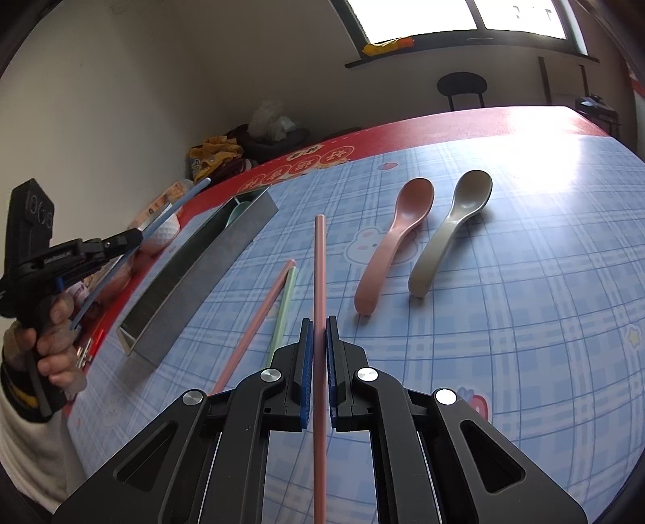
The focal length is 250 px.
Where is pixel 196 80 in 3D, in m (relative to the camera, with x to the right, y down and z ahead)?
(-0.703, -1.080, 1.002)

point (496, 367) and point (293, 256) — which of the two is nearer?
point (496, 367)

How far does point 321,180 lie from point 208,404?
1.177 ft

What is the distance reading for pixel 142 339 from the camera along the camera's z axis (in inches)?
7.90

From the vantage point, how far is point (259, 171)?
60.3 cm

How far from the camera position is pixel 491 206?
7.20 inches

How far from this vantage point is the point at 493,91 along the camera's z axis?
742 millimetres

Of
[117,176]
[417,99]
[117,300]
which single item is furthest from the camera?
[417,99]

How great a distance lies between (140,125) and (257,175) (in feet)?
2.532

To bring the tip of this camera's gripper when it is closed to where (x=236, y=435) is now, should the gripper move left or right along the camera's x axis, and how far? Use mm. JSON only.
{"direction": "left", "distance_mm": 22}

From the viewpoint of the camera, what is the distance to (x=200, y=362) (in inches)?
7.81

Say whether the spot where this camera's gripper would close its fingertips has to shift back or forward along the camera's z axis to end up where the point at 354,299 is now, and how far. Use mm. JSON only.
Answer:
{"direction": "forward", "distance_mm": 40}

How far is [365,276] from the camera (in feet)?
0.561

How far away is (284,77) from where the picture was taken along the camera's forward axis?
100.5cm

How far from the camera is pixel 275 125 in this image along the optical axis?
101.2 cm

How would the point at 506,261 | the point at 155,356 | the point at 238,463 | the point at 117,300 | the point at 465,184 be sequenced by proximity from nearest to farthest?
the point at 238,463 → the point at 506,261 → the point at 465,184 → the point at 155,356 → the point at 117,300

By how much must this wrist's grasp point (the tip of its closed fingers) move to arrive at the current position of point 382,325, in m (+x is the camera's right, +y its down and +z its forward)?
(0.041, 0.000, 0.026)

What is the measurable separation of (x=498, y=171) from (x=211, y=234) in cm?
40.0

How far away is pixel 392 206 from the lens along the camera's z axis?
0.804 ft

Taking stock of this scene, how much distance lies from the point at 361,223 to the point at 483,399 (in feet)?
0.635

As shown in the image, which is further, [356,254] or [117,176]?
[117,176]

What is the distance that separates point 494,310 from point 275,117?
119.6 cm

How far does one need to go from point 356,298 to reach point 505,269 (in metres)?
0.110

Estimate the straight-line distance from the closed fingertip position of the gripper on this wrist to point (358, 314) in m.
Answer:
0.049

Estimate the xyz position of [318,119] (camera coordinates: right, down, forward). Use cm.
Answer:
(0.2, -78.3, 114.4)

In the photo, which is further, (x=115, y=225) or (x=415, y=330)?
(x=115, y=225)

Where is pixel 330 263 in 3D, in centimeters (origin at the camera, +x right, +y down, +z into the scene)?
(1.1, -0.5, 22.2)
